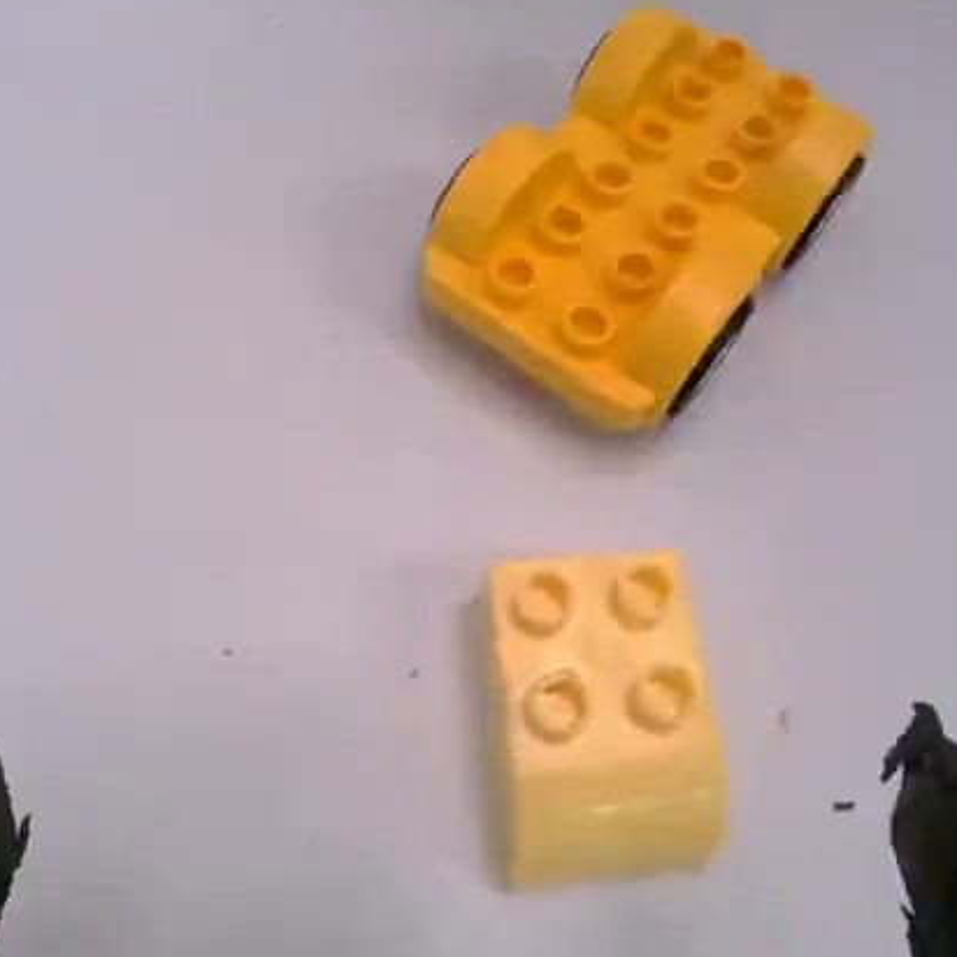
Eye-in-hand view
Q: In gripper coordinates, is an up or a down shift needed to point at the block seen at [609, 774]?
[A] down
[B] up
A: [A] down
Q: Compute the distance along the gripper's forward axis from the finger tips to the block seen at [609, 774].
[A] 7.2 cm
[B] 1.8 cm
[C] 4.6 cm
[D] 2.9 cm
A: [D] 2.9 cm
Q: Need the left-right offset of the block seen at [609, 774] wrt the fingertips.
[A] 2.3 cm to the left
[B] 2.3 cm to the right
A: [B] 2.3 cm to the right
